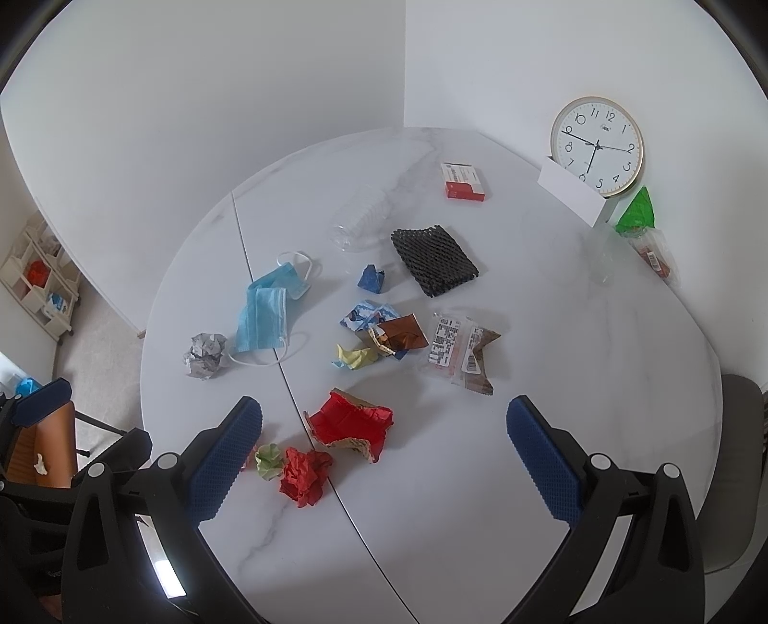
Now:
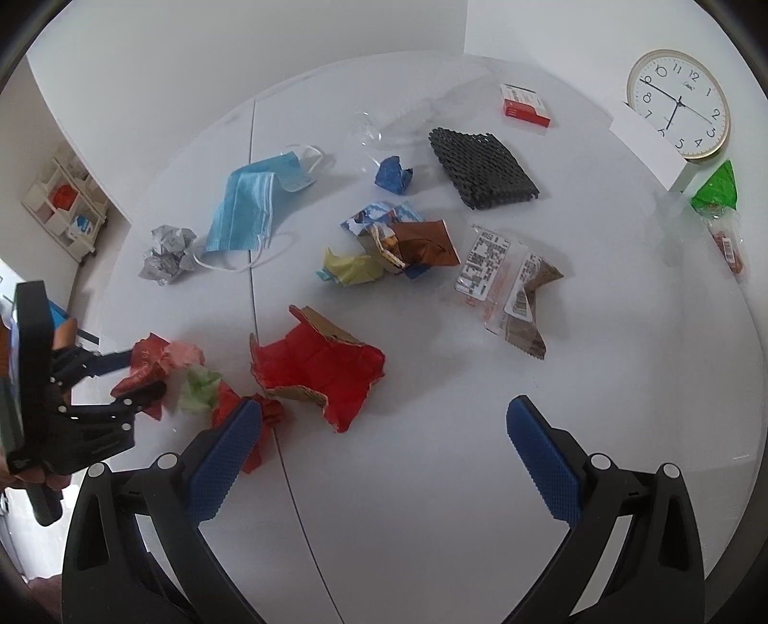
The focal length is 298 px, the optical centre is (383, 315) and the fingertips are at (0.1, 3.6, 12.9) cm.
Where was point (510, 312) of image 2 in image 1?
[465, 370]
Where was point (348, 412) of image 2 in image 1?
[376, 449]
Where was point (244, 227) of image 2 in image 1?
[265, 330]
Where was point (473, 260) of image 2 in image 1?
[437, 341]
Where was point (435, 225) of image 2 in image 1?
[408, 319]
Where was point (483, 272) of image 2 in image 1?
[444, 348]
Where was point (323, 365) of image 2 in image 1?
[350, 424]
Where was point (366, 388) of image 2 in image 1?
[383, 432]
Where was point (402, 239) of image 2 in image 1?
[390, 336]
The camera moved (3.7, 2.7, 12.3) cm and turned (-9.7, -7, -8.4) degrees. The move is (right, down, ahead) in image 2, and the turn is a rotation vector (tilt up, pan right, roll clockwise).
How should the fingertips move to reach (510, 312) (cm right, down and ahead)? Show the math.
In image 1: (465, 370)
Lens distortion: too large to triangulate
Estimated depth ≈ 20.2 cm
Right of the camera ≈ 9.2 cm
Down from the camera ≈ -0.2 cm
From the fingertips = (right, down, depth) - fingertips = (9.2, -0.2, 20.2) - (0.1, 3.6, 12.9) = (9.1, -3.8, 7.3) cm
Between the fingers? no
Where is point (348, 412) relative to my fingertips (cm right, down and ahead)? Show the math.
In image 1: (376, 449)
Lens distortion: small
With the camera's turn undone = (376, 449) rotated by (9.7, 7, 8.4) degrees = (397, 393)
Disparity in x = 397 - 348 = 49 px
Pixels from centre = 397 - 383 = 14 px
Depth = (focal length × move right - pixels from centre × move ahead) / disparity = (298 × 3.7 - 14 × 12.3) / 49 = (1102.6 - 172.2) / 49 = 930.4 / 49 = 19.0 cm
Right of the camera ≈ -2.3 cm
Down from the camera ≈ 6.4 cm
From the fingertips = (right, down, depth) - fingertips = (-2.3, 6.4, 19.0) - (0.1, 3.6, 12.9) = (-2.4, 2.8, 6.1) cm
Between the fingers? no
